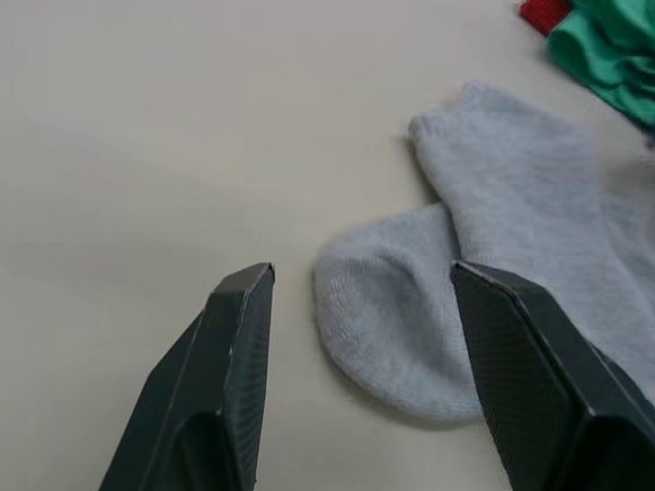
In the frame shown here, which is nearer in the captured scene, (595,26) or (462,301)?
(462,301)

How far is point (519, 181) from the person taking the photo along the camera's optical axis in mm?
199

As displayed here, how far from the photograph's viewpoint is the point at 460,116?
0.683 ft

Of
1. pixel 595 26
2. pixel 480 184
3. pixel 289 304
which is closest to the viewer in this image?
pixel 289 304

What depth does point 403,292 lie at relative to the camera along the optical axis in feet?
0.465

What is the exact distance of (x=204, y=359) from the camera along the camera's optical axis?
0.063m

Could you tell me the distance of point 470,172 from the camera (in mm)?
191

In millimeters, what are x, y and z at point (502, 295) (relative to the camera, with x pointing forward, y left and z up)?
(75, -29, -8)

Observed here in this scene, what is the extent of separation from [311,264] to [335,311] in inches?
0.68

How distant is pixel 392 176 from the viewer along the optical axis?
175 millimetres

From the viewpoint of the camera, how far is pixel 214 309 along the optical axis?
0.072 m

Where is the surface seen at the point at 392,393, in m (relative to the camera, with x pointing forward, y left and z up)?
(0.125, -0.018, -0.041)

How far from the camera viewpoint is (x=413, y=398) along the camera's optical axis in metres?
0.125

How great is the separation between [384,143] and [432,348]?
0.089 m

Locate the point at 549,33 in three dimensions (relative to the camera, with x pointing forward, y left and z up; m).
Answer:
(0.307, -0.155, 0.149)

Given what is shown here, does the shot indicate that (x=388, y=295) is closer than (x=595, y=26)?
Yes

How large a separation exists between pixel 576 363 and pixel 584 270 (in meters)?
0.139

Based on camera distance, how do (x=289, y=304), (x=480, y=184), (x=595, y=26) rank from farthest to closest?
(x=595, y=26), (x=480, y=184), (x=289, y=304)

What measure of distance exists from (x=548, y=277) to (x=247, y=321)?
142 millimetres

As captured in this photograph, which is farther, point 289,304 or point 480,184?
point 480,184

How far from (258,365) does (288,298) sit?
2.14 inches

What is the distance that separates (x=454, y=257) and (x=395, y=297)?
3.6 centimetres

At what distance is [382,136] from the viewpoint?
0.186 m
